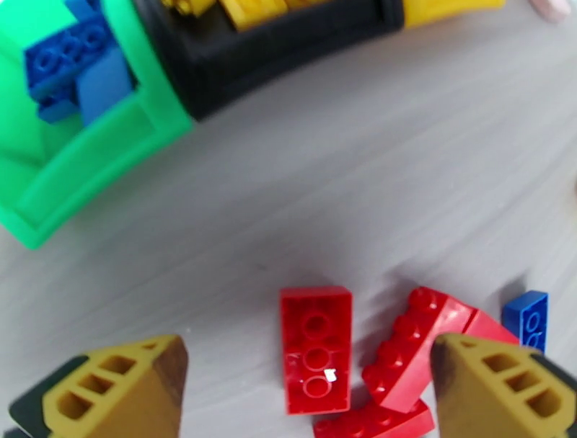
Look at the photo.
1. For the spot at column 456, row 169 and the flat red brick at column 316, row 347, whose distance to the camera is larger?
the spot at column 456, row 169
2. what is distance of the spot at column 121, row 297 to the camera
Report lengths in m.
0.14 meters
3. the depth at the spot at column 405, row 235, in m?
0.15 meters
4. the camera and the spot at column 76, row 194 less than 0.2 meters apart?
yes
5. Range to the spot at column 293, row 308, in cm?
13 centimeters
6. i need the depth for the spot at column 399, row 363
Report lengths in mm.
123 millimeters
